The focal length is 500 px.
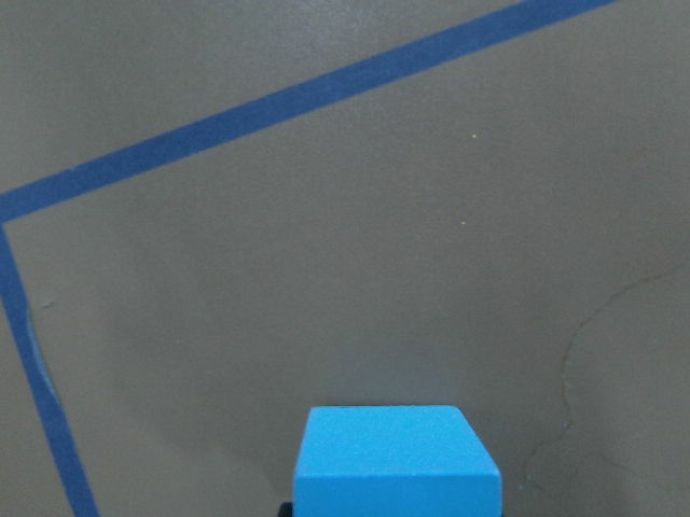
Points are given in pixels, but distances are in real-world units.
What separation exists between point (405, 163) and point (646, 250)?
0.083 m

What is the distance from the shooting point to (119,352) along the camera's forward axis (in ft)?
0.586

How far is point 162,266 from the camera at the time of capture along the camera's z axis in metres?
0.176

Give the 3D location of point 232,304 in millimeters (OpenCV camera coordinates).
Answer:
(-40, 17, 174)

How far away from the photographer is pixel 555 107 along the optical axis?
0.530 ft

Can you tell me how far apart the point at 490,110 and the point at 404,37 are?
3.7 centimetres

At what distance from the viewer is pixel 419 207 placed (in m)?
0.167

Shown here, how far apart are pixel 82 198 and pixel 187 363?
2.74 inches

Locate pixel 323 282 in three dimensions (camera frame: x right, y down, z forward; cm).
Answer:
(-0.7, 0.9, 17.1)

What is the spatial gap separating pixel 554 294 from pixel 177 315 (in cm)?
12.9

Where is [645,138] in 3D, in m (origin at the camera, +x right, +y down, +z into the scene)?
(0.096, -0.038, 0.159)

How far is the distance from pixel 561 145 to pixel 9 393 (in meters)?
0.214

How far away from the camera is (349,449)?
0.413 ft

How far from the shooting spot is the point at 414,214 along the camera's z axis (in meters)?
0.167

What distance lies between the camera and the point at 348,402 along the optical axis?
17.2cm

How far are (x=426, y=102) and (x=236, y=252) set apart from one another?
82 millimetres

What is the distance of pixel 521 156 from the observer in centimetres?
16.3

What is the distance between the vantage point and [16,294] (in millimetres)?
181
